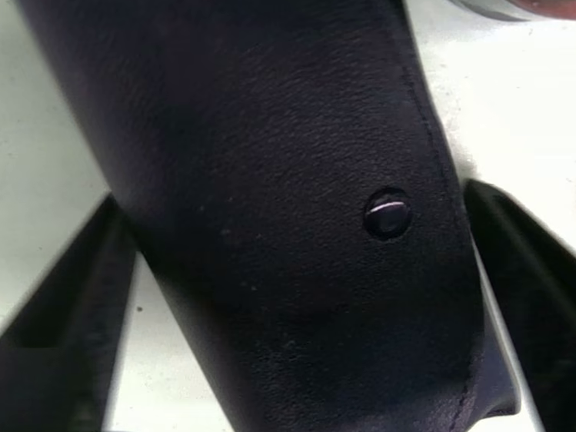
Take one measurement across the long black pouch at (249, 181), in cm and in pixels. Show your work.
True size ≈ 6.1 cm
Edge pixels: (135, 239), (427, 93)
Apparent size = √((427 − 135)² + (239 − 93)²) = 326 px
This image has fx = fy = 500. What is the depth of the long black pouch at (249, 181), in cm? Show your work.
Depth = focal length × true size / apparent size = 500 × 6.1 / 326 = 9.4 cm
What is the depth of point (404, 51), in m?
0.086
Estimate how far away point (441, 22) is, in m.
0.111
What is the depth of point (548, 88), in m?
0.116
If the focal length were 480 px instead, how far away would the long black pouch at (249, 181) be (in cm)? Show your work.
Depth = focal length × true size / apparent size = 480 × 6.1 / 326 = 9.0 cm
